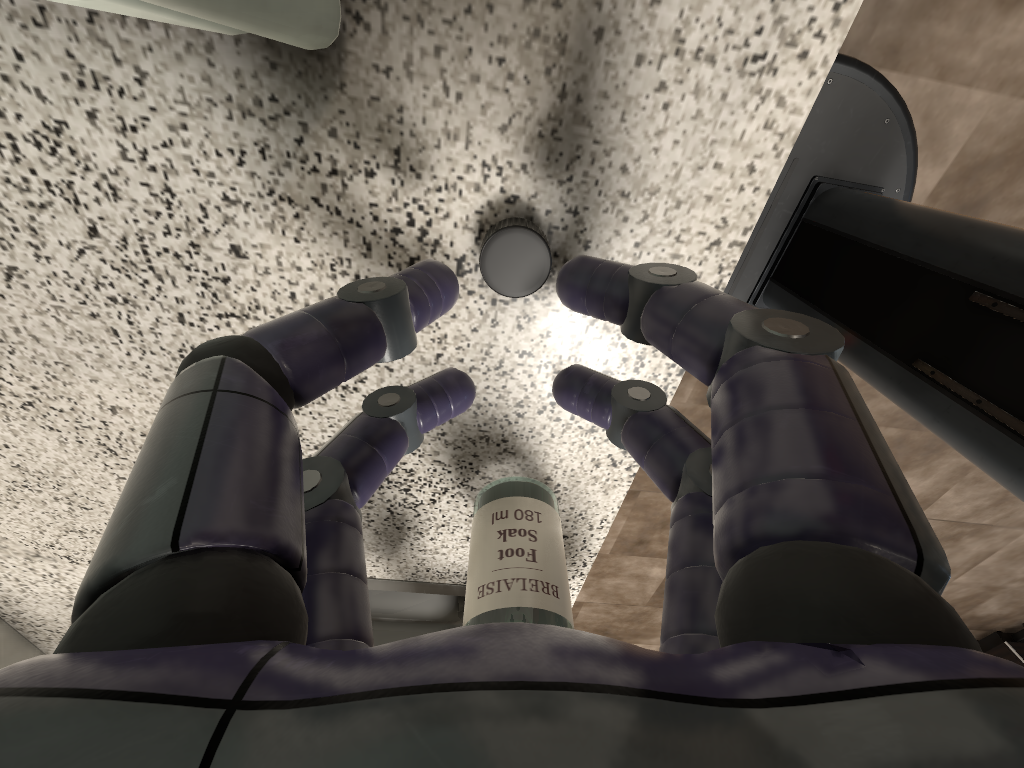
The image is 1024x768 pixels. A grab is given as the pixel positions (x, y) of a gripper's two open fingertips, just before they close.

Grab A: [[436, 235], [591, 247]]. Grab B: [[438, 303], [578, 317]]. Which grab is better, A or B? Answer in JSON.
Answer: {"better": "A", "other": "misses"}

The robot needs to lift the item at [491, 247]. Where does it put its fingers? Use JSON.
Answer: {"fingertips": [[456, 257], [572, 252]]}

